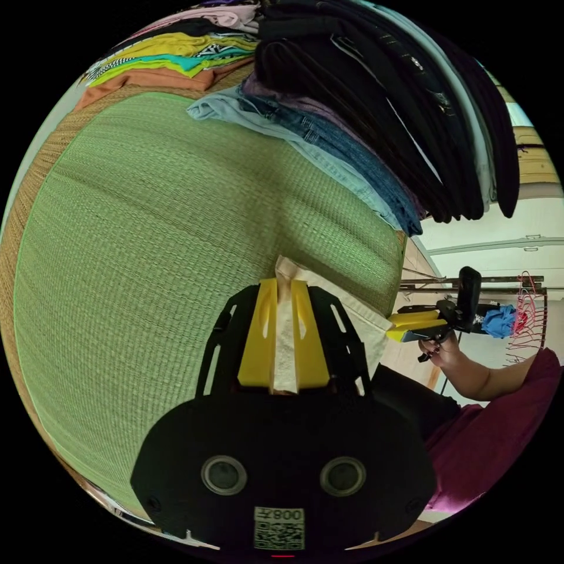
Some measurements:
What depth does the camera see point (x=380, y=343) at? (in cm)
Answer:
36.8 centimetres.
What's the length of the vector from point (x=376, y=305) to point (x=352, y=158)? (in cm)
Answer:
32.9 centimetres.
How far back from the lens is point (x=352, y=158)? (in cm)
Answer:
24.4 centimetres.
From the camera, how far is point (x=380, y=319)? (in cm)
Answer:
34.7 centimetres.
